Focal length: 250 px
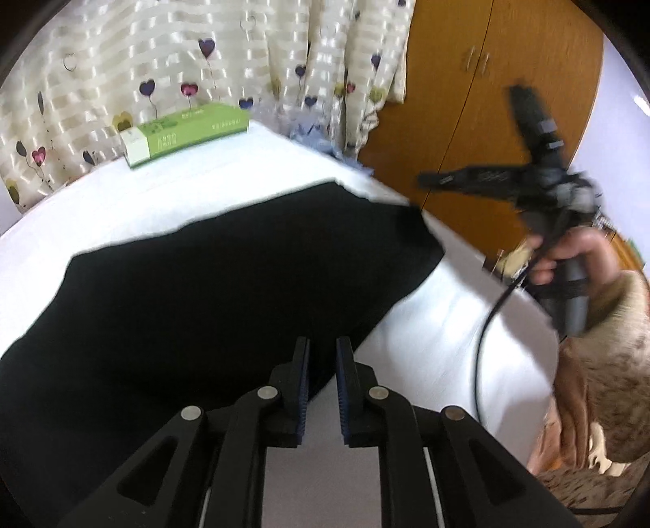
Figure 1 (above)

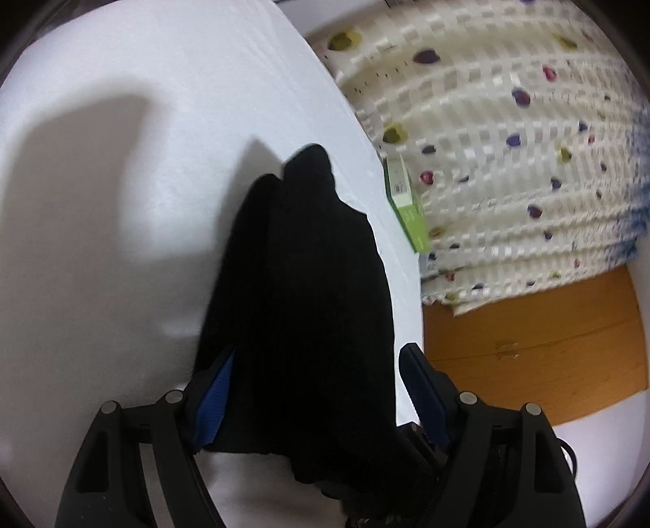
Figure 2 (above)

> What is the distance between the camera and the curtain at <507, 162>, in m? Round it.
0.53 m
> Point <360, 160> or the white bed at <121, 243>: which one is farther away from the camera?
point <360, 160>
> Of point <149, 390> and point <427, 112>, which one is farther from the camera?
point <427, 112>
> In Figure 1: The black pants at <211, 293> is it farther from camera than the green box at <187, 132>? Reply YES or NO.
NO
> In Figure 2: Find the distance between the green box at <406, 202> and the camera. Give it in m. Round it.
0.48 m
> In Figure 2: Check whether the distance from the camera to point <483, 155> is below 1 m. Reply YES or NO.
YES
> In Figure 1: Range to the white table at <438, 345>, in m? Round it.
0.18 m
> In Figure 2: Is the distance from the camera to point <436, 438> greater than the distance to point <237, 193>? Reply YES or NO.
NO
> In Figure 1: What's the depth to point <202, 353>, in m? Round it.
0.14 m
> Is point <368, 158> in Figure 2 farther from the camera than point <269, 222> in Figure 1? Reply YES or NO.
YES
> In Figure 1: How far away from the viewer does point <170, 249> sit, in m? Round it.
0.18 m
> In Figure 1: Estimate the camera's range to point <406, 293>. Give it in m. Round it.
0.21 m
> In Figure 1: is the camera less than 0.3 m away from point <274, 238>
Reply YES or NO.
YES
